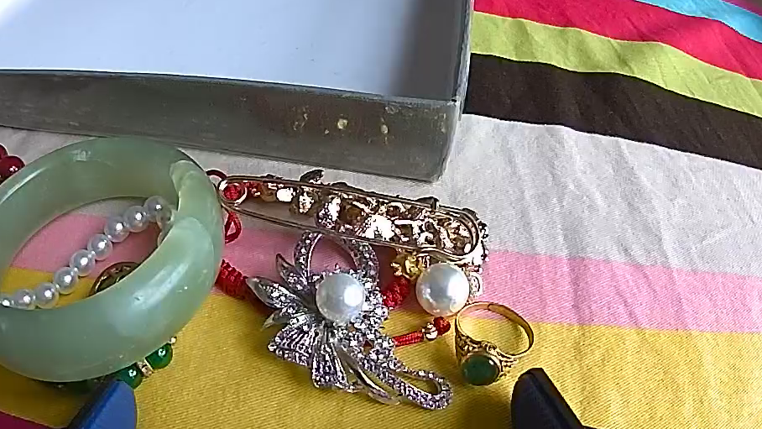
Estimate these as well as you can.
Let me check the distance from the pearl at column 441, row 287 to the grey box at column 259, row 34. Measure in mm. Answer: 147 mm
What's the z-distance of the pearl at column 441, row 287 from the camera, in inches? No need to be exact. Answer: 5 in
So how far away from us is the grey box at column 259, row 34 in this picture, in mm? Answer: 213 mm
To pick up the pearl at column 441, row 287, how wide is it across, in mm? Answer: 13 mm
